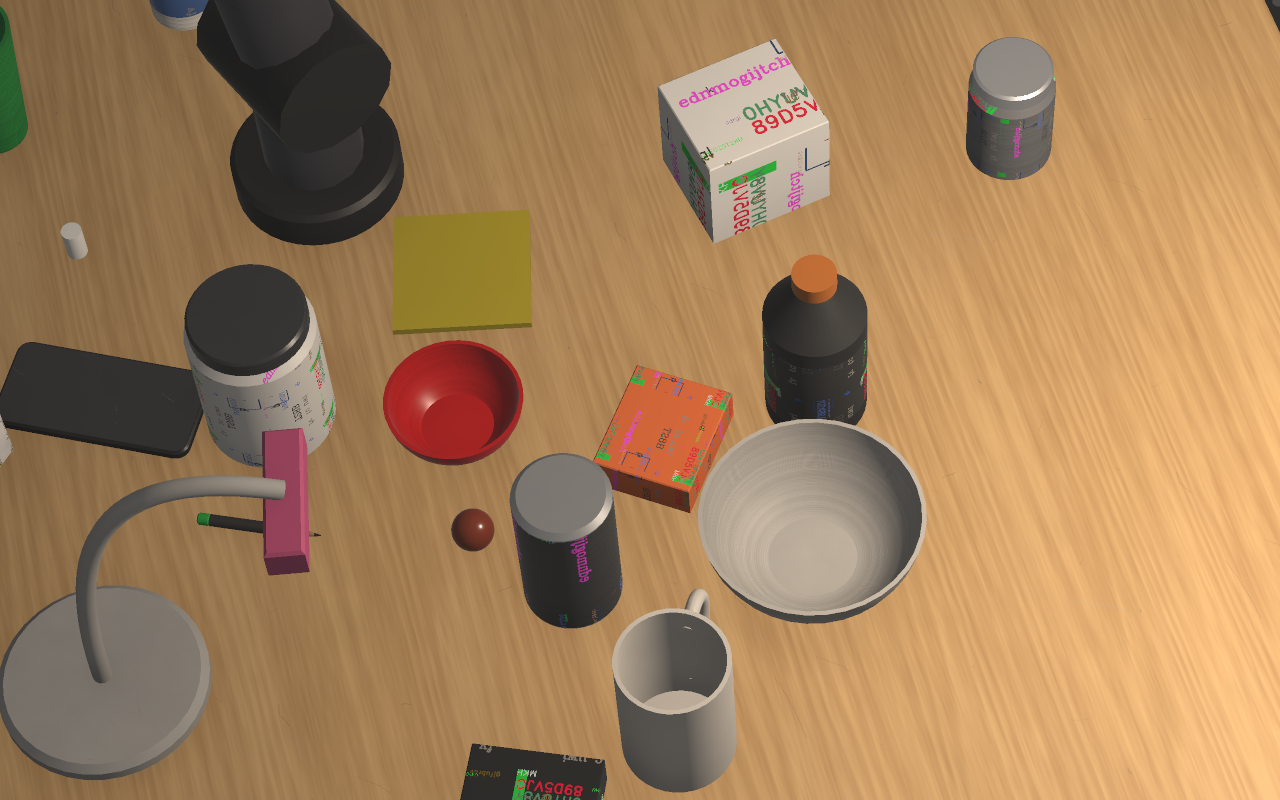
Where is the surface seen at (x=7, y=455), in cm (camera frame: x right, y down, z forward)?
(-43.5, 3.8, 239.0)

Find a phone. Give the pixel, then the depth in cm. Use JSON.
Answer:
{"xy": [101, 400], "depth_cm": 240.3}

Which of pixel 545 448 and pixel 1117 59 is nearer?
pixel 545 448

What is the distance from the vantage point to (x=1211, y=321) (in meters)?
2.402

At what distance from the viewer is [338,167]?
8.028 ft

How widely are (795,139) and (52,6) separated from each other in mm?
597

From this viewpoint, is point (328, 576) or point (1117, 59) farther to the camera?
point (1117, 59)

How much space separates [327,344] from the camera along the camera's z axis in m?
2.429

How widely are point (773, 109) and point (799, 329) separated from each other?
0.208 metres

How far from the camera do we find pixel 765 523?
232.5 centimetres

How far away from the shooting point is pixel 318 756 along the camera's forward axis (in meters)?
2.255

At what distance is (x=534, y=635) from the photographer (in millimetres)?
2295

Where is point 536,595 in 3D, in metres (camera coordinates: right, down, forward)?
(-0.068, 0.128, 2.271)

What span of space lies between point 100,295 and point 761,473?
1.640 ft

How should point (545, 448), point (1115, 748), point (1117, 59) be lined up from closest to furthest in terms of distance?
point (1115, 748), point (545, 448), point (1117, 59)

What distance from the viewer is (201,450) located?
238.7 cm

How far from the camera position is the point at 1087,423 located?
236.2 cm

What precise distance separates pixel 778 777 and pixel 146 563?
0.455 m

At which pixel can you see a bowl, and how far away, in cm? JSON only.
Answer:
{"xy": [812, 520], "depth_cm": 232.7}
